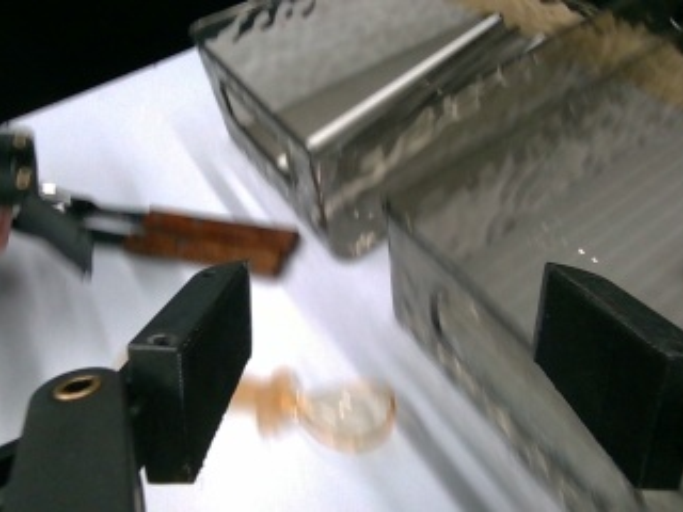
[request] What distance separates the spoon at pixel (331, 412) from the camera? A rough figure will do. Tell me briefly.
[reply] It's about 20 cm away.
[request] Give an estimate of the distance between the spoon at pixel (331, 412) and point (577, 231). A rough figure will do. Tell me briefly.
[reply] approx 16 cm
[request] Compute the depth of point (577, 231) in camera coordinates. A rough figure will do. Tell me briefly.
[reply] 24 cm, roughly.
